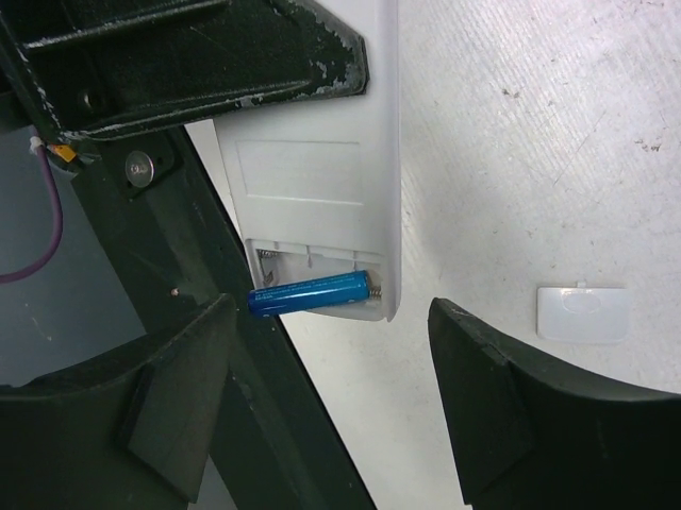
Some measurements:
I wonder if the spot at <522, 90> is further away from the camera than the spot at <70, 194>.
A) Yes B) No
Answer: B
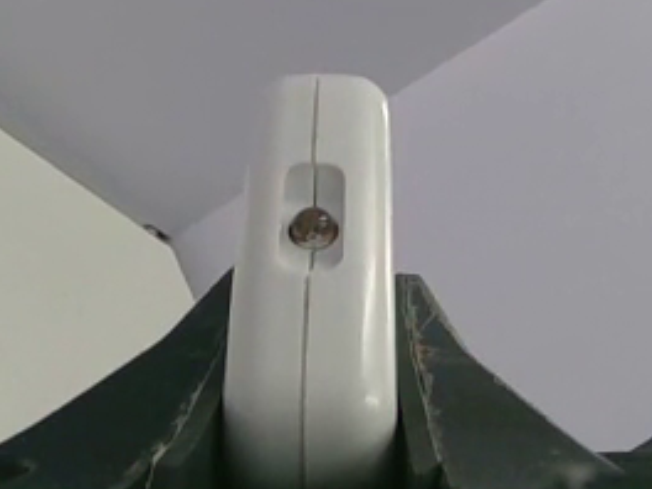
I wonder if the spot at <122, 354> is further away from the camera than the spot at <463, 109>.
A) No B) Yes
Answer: A
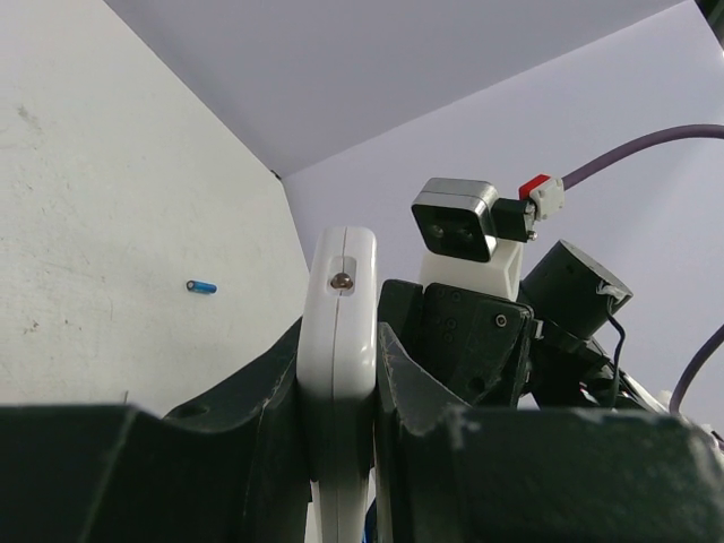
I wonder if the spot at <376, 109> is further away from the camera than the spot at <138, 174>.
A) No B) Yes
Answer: B
